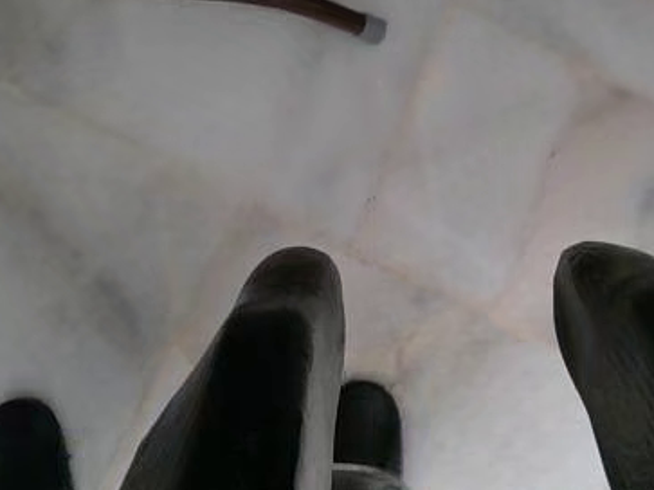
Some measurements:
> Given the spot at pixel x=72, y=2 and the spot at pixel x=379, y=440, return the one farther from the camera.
spot at pixel x=72, y=2
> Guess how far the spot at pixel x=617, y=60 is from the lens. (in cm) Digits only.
67.6
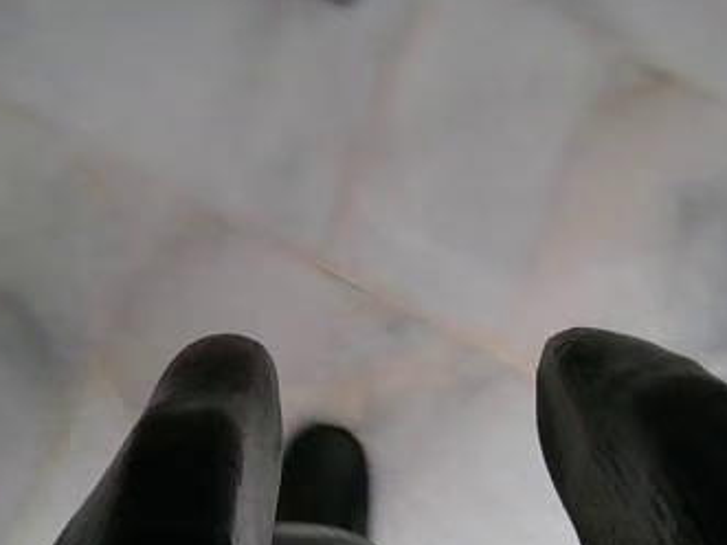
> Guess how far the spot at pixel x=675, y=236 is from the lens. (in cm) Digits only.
67.0
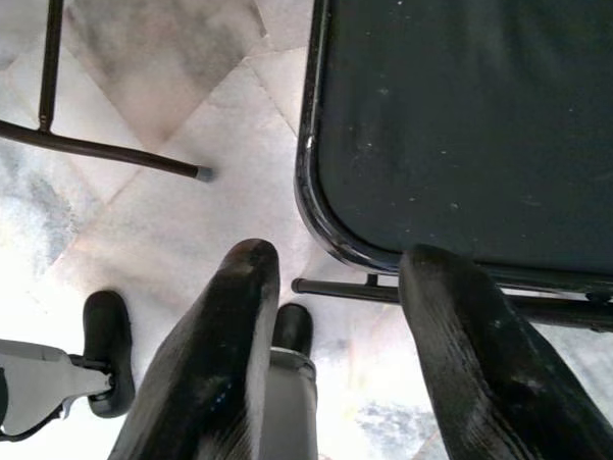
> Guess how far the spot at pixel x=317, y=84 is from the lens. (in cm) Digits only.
26.3
